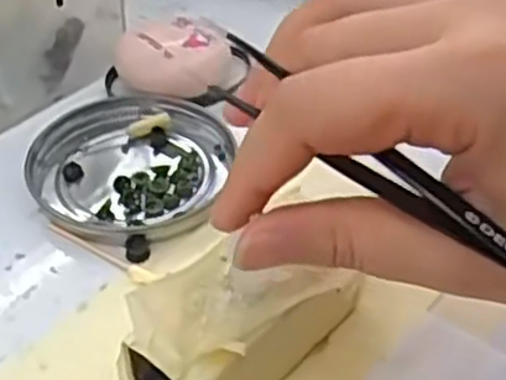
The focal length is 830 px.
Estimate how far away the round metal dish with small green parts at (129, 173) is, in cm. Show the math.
Edge pixels: (23, 168), (231, 168)
Real span ≈ 8.2 cm
Apparent span = 231 - 23 = 208 px
Depth = focal length * real span / apparent span = 830 * 8.2 / 208 = 32.7 cm
